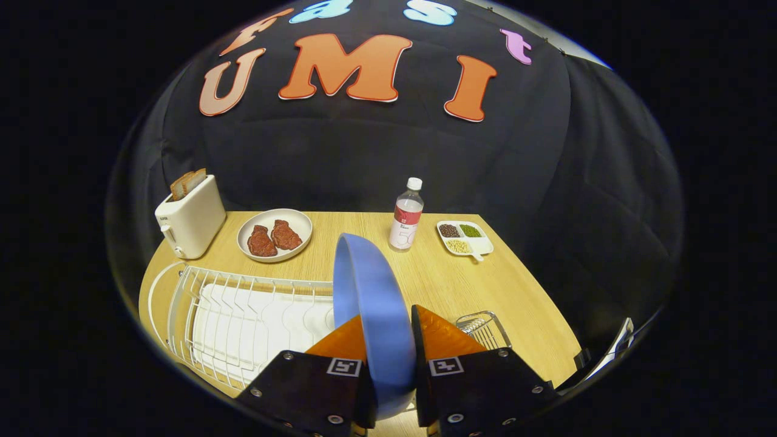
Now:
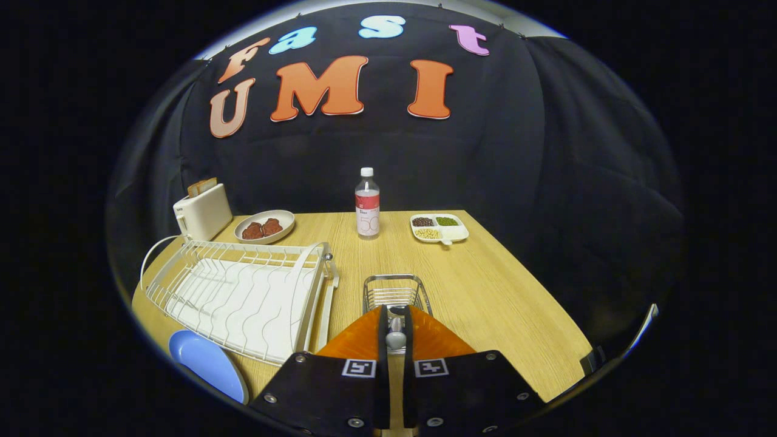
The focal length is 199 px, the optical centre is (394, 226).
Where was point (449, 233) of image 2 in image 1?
[477, 246]
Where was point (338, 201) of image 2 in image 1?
[352, 196]
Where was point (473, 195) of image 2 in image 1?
[486, 201]
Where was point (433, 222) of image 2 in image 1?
[458, 231]
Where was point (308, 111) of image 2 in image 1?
[329, 91]
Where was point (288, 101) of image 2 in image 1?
[304, 77]
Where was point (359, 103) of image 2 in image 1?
[393, 90]
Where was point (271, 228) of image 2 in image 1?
[284, 236]
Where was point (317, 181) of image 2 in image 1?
[329, 173]
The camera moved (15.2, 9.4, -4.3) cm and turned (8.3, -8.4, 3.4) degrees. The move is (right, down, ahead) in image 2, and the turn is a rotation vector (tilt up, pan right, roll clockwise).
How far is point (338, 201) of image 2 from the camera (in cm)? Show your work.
Match in image 1: (352, 196)
Lens distortion: small
With the camera's turn undone = (352, 196) rotated by (-8.3, 8.4, -3.4) degrees = (381, 227)
Parallax in x = 381 − 338 = 43 px
Pixels from centre = 381 − 394 = -13 px
Depth = (focal length × move right − pixels from centre × move ahead) / parallax = (199 × 15.2 − (-13) × (-4.3)) / 43 = (3024.8 − 55.9) / 43 = 2968.9 / 43 = 69.0 cm
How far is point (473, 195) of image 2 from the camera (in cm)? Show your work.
Match in image 1: (486, 201)
Lens distortion: too large to triangulate
Estimated depth ≈ 71.6 cm
